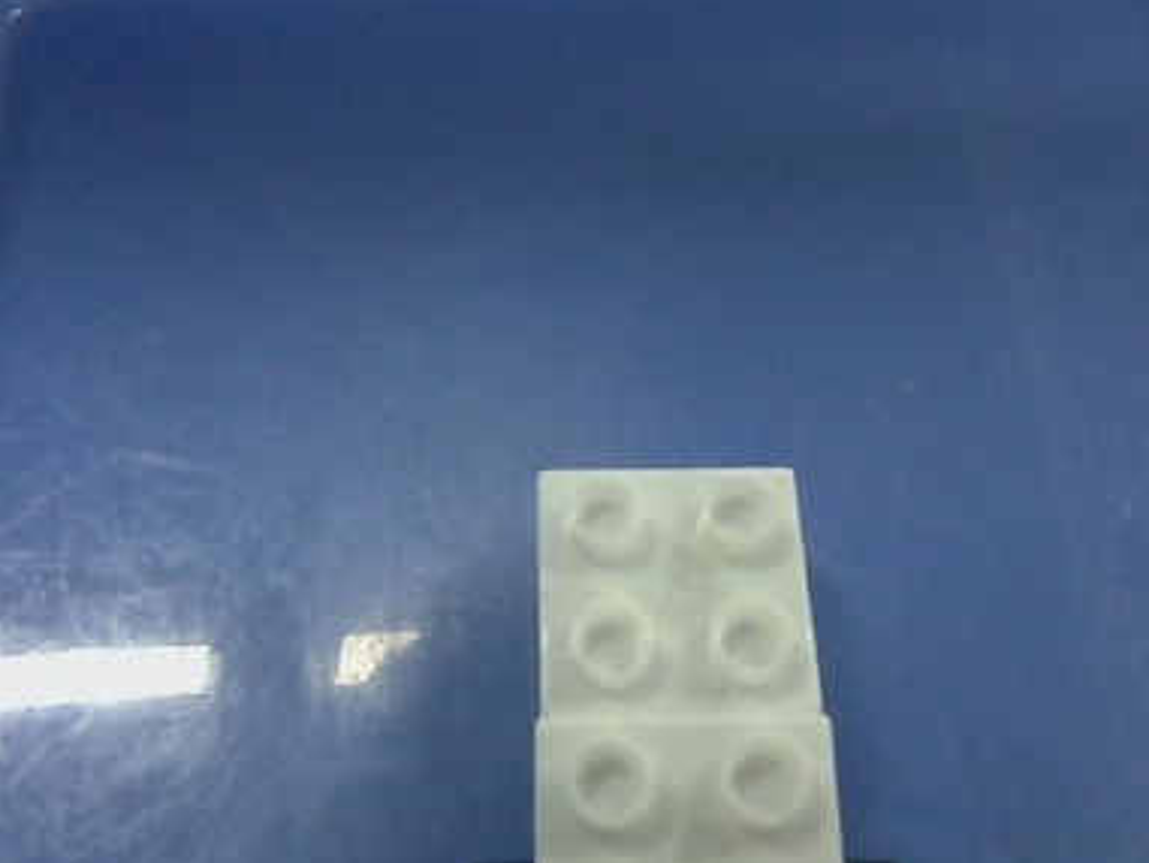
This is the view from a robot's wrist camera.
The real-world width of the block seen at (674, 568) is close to 3.1 centimetres.
